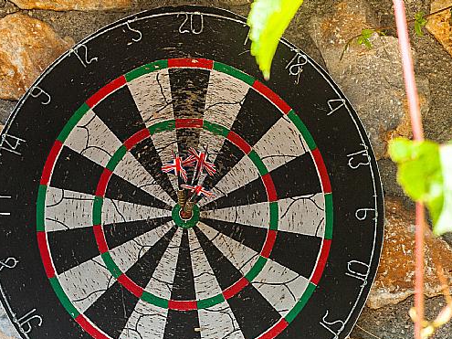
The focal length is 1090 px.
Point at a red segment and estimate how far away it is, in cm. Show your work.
Location: (320, 261)
Endpoints: (314, 283), (328, 239)
Apparent size = sqrt((328 - 314)^2 + (283 - 239)^2) = 46 px
Actual size ≈ 5.1 cm
Depth = focal length * actual size / apparent size = 1090 * 5.1 / 46 = 120.8 cm
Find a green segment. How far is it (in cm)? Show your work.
Location: (329, 216)
Endpoints: (328, 238), (329, 193)
Apparent size = sqrt((329 - 328)^2 + (238 - 193)^2) = 45 px
Actual size ≈ 5.1 cm
Depth = focal length * actual size / apparent size = 1090 * 5.1 / 45 = 123.5 cm
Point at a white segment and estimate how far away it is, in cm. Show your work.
Location: (165, 270)
Endpoints: (156, 295), (180, 227)
Apparent size = sqrt((180 - 156)^2 + (295 - 227)^2) = 72 px
Actual size ≈ 8.1 cm
Depth = focal length * actual size / apparent size = 1090 * 8.1 / 72 = 122.6 cm
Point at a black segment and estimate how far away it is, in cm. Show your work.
Location: (183, 272)
Endpoints: (183, 300), (184, 229)
Apparent size = sqrt((184 - 183)^2 + (300 - 229)^2) = 71 px
Actual size ≈ 7.9 cm
Depth = focal length * actual size / apparent size = 1090 * 7.9 / 71 = 121.3 cm
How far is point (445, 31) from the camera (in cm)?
123.2
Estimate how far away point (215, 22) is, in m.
1.191
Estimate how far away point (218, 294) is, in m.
1.223
